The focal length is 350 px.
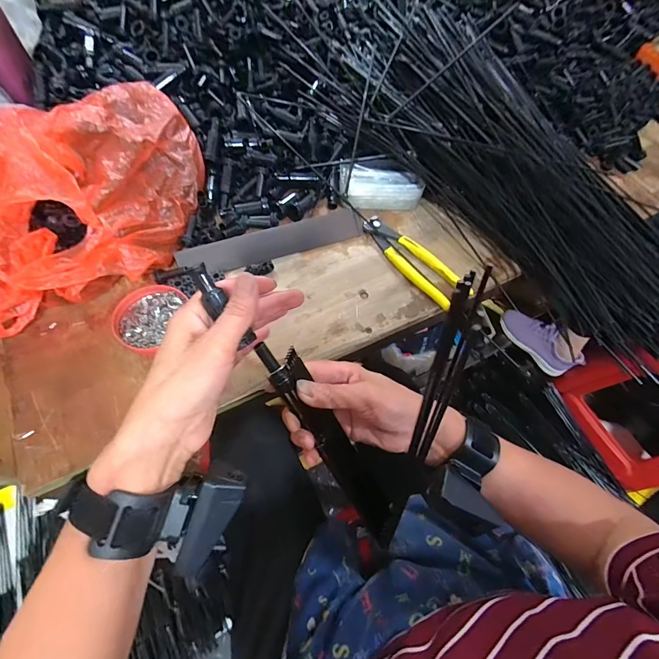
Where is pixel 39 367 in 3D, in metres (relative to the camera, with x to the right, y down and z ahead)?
(-0.302, 0.040, 0.365)

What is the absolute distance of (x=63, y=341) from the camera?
381 millimetres

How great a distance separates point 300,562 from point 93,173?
0.509m

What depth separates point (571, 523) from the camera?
0.957 feet

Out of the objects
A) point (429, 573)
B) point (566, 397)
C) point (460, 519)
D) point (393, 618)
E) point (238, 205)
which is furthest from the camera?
point (566, 397)

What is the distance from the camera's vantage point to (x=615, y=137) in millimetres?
618

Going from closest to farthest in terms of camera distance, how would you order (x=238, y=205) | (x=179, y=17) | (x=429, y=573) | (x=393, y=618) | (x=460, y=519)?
(x=460, y=519) → (x=393, y=618) → (x=429, y=573) → (x=238, y=205) → (x=179, y=17)

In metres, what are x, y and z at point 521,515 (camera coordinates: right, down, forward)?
(0.172, 0.166, 0.304)

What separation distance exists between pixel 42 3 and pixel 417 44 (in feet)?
1.883

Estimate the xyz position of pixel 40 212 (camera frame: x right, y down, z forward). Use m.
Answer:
(-0.331, -0.134, 0.407)

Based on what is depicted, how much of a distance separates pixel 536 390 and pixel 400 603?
0.875 metres

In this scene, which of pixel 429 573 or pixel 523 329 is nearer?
pixel 429 573

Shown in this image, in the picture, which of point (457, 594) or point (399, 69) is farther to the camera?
point (399, 69)

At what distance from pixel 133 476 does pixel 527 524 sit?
1.060 ft

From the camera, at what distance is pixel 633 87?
691mm

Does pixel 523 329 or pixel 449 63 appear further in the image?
pixel 523 329

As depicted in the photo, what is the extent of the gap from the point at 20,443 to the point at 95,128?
332mm

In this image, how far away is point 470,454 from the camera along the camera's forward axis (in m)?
0.300

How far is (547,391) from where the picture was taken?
1.017 meters

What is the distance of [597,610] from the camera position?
0.196 m

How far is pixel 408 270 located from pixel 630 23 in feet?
2.869

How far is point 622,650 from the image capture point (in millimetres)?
174

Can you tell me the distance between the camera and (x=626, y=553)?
26.3 cm
